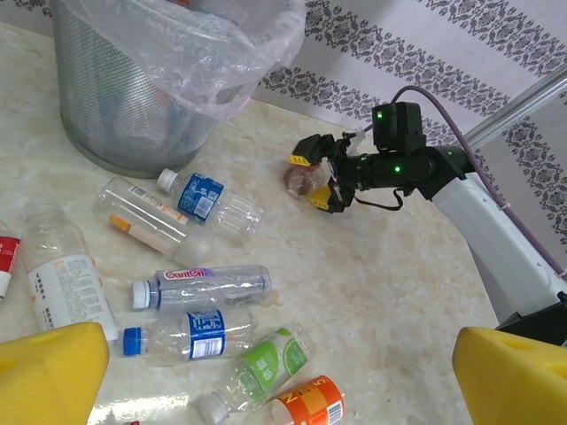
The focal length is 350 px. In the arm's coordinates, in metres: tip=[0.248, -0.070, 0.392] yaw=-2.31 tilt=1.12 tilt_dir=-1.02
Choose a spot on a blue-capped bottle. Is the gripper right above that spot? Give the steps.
Blue-capped bottle: pixel (186, 336)
Going straight down, the gripper lands at: (103, 416)
Gap right in the image ≈ 0.062 m
Gap up in the image ≈ 0.081 m
Image right, in the arm's axes = (cos(yaw), sin(yaw)) = (cos(-2.31), sin(-2.31)) = (-0.674, -0.739)
Image up, in the arm's axes = (-sin(yaw), cos(yaw)) = (0.739, -0.674)
Move = gap right × image right + gap up × image up = 0.062 × (-0.674, -0.739) + 0.081 × (0.739, -0.674) = (0.018, -0.100) m
Goal = tip + move = (0.248, -0.070) + (0.018, -0.100) = (0.266, -0.170) m
Length of the move = √(0.018² + (-0.100)²) = 0.102 m
Lined up (within 0.02 m)? 0.102 ≥ 0.02, so no
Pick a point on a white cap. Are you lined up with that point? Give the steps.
White cap: pixel (140, 288)
Going straight down, the gripper lands at: (103, 416)
Gap right in the image ≈ 0.002 m
Gap up in the image ≈ 0.132 m
Image right, in the arm's axes = (cos(yaw), sin(yaw)) = (cos(-2.31), sin(-2.31)) = (-0.674, -0.739)
Image up, in the arm's axes = (-sin(yaw), cos(yaw)) = (0.739, -0.674)
Move = gap right × image right + gap up × image up = 0.002 × (-0.674, -0.739) + 0.132 × (0.739, -0.674) = (0.096, -0.090) m
Goal = tip + move = (0.248, -0.070) + (0.096, -0.090) = (0.344, -0.160) m
Length of the move = √(0.096² + (-0.090)²) = 0.132 m
Lined up (within 0.02 m)? 0.132 ≥ 0.02, so no
